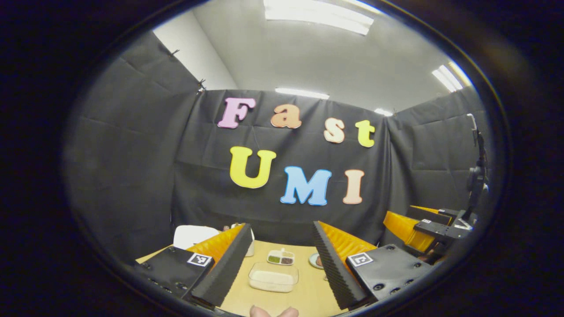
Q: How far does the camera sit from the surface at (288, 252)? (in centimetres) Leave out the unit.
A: 82.0
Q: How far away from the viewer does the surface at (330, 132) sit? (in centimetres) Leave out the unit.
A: 110.1
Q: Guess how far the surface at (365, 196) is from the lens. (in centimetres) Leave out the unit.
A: 96.1
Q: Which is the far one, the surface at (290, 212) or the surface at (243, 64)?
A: surface at (243, 64)
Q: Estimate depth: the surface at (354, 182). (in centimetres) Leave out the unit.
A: 100.4
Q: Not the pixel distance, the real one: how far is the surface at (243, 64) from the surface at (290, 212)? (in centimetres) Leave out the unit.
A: 323.3
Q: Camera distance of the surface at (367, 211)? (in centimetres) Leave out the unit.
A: 90.5
